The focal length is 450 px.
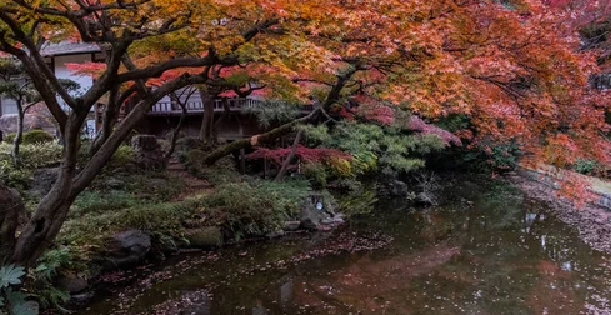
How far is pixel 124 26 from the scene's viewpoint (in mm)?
5425

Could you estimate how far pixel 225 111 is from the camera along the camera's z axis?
13.6 m

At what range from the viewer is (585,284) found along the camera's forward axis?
6.99 metres

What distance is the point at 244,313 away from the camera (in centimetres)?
588

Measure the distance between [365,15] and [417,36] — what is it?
0.78 metres

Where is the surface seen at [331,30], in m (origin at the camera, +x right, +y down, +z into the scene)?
(0.33, -1.62, 5.75)

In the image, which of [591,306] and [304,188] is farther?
[304,188]

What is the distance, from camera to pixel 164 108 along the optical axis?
16.1 metres

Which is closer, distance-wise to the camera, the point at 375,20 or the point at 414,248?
the point at 375,20

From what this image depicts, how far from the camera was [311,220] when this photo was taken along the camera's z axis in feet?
33.5

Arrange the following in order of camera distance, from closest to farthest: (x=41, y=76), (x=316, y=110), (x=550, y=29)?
(x=41, y=76), (x=550, y=29), (x=316, y=110)

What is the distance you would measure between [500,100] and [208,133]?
8.45 m

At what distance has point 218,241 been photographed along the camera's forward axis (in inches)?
340

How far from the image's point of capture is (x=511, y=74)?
21.3ft

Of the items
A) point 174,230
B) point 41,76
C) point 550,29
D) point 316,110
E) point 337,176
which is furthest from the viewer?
point 337,176

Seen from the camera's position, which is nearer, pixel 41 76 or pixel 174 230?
pixel 41 76

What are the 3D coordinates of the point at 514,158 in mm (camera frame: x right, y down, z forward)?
(8738, 18, 19273)

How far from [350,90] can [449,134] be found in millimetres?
4559

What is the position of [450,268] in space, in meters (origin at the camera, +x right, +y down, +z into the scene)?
(2.43, 1.85, 7.73)

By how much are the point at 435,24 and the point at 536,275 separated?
429 centimetres

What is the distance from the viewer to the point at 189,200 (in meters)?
9.23

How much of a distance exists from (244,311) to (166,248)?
108 inches

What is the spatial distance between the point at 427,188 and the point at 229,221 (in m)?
8.46
